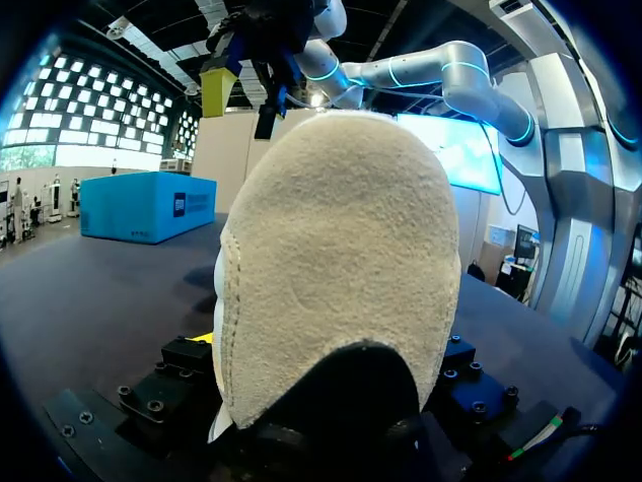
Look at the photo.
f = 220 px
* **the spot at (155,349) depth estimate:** 0.101 m
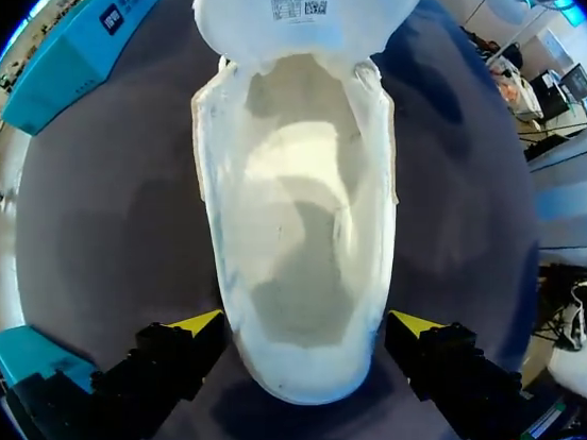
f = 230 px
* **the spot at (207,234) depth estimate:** 0.181 m
